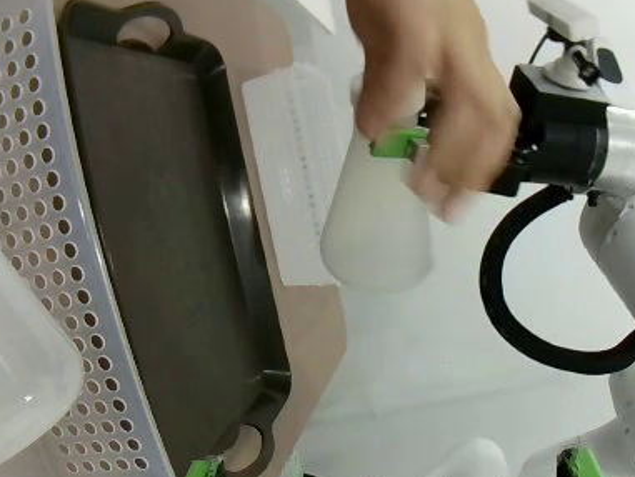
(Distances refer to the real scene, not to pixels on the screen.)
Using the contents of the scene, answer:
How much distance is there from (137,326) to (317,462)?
1655mm

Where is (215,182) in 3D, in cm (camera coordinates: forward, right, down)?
(61.7, -10.5, -5.8)

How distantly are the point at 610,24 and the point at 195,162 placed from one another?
53.89 inches

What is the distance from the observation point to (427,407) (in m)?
1.821

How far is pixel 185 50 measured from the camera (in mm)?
565

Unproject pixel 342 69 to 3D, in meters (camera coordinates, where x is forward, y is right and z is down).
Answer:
(1.601, 0.062, -0.460)

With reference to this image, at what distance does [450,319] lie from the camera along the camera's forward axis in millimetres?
1740

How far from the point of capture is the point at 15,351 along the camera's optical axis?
20.6 centimetres

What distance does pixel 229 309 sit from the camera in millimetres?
593

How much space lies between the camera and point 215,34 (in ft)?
2.247

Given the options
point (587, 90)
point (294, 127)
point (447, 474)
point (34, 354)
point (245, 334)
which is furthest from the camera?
point (447, 474)

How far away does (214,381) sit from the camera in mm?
528

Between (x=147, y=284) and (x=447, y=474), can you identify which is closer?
(x=147, y=284)

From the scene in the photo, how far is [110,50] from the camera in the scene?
453mm

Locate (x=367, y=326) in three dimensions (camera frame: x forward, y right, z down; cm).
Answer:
(179.5, 14.9, 26.1)

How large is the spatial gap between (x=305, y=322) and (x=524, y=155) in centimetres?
48.0

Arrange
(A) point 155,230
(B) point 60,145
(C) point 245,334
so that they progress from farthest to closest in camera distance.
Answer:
(C) point 245,334
(A) point 155,230
(B) point 60,145

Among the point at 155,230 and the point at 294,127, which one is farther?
the point at 294,127

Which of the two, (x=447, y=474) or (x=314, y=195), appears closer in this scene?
(x=314, y=195)

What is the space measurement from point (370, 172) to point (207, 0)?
381 mm

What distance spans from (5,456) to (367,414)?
177.0cm

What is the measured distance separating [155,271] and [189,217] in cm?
8.7

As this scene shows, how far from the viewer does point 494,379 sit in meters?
1.756
